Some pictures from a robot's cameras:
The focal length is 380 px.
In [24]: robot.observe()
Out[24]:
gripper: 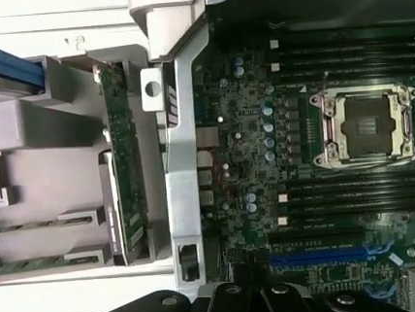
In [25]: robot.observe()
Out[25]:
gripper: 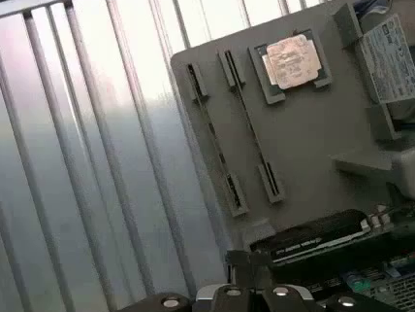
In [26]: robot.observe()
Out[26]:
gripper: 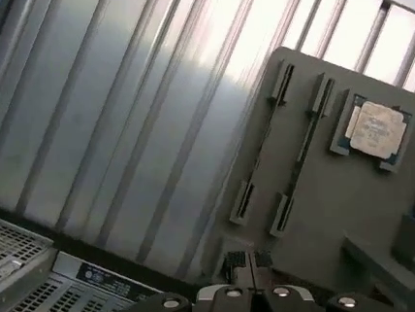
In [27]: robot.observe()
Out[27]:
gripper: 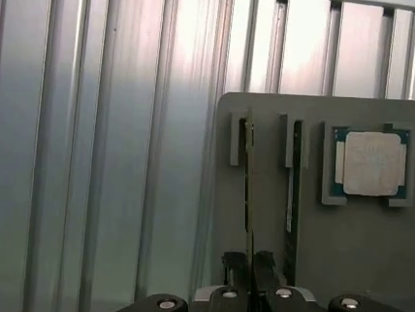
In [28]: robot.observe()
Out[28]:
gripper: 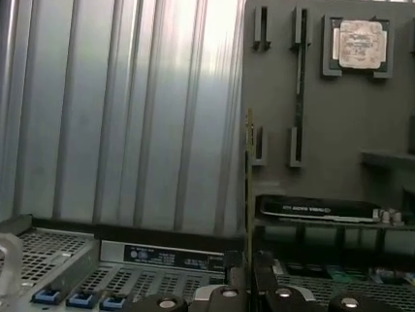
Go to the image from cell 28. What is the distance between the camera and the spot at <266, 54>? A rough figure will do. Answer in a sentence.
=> The distance between the camera and the spot at <266, 54> comes out to 14 in.
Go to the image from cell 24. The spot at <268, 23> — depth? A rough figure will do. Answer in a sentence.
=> The picture puts the spot at <268, 23> at a depth of 13 in.
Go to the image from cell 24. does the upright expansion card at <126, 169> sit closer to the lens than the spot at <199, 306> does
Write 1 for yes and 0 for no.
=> 0
